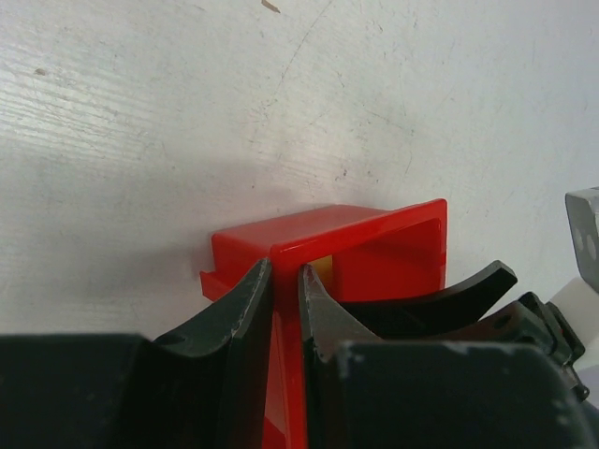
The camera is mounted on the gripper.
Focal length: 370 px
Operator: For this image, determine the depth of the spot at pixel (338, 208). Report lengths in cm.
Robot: ~25 cm
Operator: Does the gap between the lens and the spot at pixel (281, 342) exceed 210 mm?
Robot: No
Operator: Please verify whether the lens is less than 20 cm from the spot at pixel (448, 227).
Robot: No
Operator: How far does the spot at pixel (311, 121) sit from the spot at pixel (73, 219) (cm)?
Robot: ~15 cm
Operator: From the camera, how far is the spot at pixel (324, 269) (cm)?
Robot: ~27 cm
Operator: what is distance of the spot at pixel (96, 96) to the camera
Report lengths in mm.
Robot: ~168 mm
